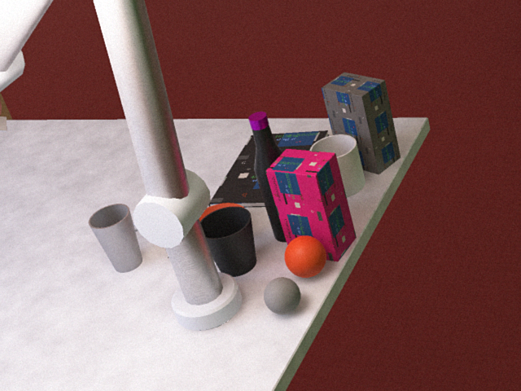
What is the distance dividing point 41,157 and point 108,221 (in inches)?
21.81

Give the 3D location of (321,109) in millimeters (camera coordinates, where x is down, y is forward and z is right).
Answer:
(-381, 4012, 269)

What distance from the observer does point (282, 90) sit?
4.282 metres

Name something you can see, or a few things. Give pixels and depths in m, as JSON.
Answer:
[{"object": "cup", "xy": [234, 247], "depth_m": 1.458}, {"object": "ball", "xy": [282, 296], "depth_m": 1.350}]

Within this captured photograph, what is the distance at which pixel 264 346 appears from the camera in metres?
1.335

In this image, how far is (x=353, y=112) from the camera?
5.265ft

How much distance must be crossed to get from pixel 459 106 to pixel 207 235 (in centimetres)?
242.5

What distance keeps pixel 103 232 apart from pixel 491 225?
5.865 ft

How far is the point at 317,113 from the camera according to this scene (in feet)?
13.088

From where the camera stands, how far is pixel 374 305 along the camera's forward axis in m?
2.811

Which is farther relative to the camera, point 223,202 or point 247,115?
point 247,115

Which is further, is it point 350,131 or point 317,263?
point 350,131

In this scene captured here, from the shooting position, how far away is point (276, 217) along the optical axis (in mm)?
1521

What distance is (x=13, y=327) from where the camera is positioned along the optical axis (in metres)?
1.540

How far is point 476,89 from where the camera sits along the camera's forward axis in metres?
3.804

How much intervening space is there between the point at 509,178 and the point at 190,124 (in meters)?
1.562

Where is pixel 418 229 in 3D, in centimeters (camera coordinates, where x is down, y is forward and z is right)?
(11.5, 308.2, 53.9)

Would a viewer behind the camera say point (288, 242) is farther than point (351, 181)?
No
